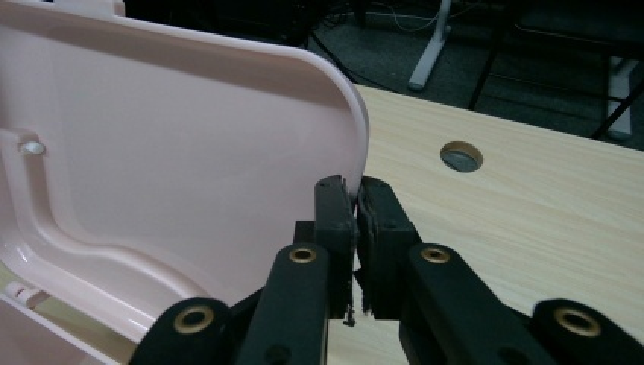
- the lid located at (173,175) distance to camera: 0.175 metres.
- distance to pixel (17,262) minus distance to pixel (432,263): 0.135 metres.
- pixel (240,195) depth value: 0.164 metres.
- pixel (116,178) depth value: 0.188 metres.
